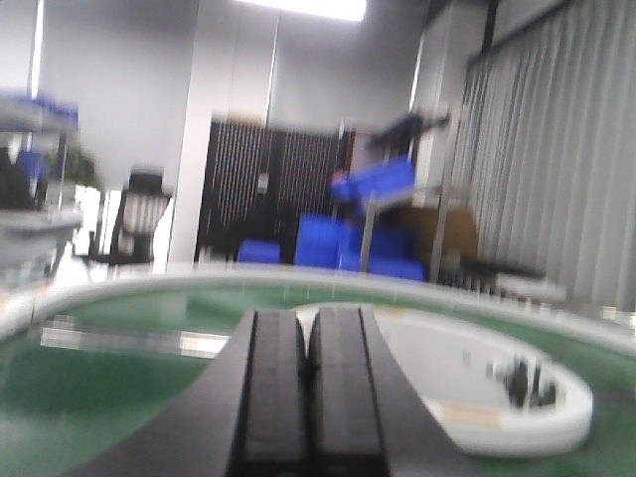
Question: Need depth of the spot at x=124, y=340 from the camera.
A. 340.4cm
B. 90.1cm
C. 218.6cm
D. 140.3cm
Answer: B

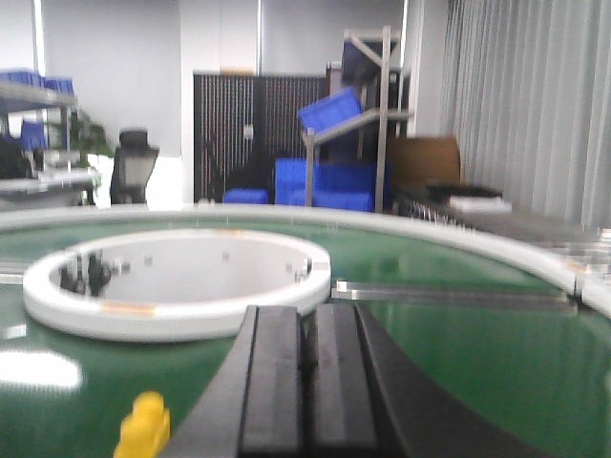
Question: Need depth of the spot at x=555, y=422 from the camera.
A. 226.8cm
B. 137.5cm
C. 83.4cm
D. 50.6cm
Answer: D

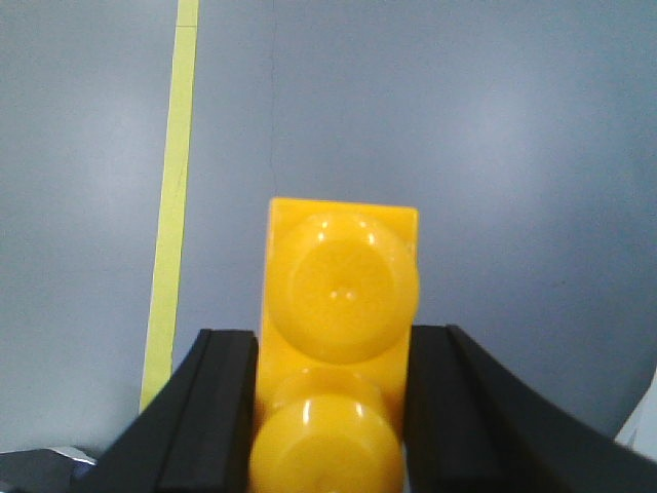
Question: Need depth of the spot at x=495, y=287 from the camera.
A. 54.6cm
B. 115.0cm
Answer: B

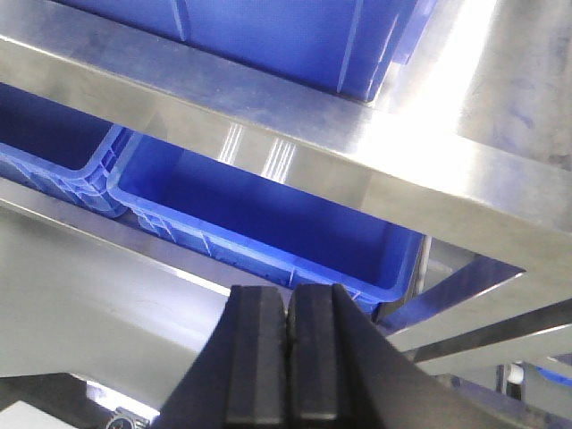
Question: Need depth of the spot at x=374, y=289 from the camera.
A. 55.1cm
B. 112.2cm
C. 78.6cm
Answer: A

